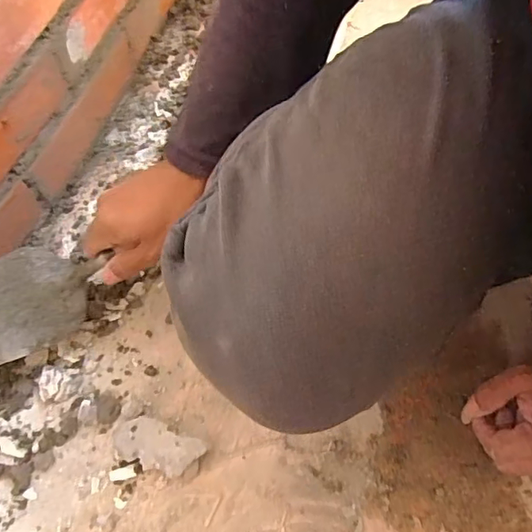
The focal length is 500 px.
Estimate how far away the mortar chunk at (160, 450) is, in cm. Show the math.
Endpoints: (115, 428), (193, 463)
Real size ≈ 7.4 cm
Size in the image = √((193 - 115)² + (463 - 428)²) = 85 px
Depth = focal length × real size / size in the image = 500 × 7.4 / 85 = 43.5 cm
